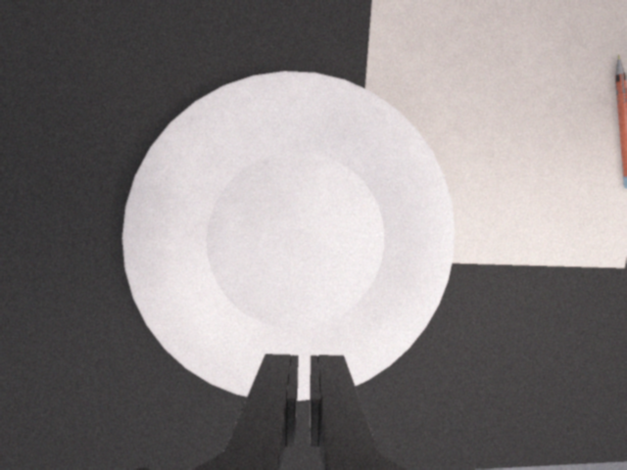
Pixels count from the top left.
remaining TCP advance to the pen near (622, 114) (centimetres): 21.2
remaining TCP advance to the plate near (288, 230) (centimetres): 17.3
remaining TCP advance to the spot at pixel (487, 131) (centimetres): 19.8
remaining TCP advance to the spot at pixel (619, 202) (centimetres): 22.5
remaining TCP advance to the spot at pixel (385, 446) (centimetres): 20.6
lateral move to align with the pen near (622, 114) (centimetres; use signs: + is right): +28.8
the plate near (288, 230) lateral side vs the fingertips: left
